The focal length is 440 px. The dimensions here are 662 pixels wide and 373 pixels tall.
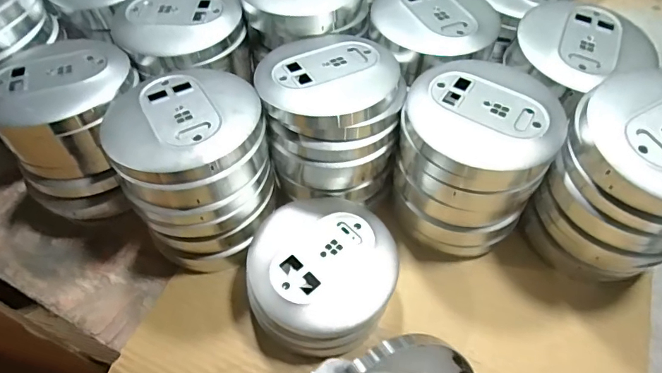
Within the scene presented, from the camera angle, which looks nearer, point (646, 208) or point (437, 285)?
point (646, 208)

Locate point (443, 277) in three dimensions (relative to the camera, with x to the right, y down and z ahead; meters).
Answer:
(0.116, 0.094, 0.450)

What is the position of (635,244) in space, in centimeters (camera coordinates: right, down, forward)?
(27.2, 5.2, 39.1)

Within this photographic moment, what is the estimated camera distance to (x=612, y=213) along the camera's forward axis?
37.9 cm

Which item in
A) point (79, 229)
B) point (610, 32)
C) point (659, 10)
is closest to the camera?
point (610, 32)

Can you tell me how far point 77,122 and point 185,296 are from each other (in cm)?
19.5

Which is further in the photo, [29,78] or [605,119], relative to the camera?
[29,78]

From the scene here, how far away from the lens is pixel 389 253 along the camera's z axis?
1.322 feet

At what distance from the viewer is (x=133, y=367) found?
40.2 centimetres

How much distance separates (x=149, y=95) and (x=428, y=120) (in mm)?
248

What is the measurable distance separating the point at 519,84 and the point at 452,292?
0.691ft

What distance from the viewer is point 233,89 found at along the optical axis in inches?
15.63

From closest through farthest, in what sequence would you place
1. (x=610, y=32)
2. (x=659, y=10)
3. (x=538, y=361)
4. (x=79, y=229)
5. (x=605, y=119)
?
(x=605, y=119), (x=538, y=361), (x=610, y=32), (x=79, y=229), (x=659, y=10)

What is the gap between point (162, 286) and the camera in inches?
17.92

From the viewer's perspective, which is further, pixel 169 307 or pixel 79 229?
pixel 79 229

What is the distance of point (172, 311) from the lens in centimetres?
43.3

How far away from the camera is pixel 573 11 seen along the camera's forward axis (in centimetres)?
45.6

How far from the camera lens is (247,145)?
1.251 feet

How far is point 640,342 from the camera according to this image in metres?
0.412

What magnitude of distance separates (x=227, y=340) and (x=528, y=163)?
31.5 centimetres

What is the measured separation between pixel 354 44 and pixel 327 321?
0.264m

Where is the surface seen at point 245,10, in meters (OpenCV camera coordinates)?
(-0.093, -0.190, 0.473)

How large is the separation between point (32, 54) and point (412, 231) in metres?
0.437
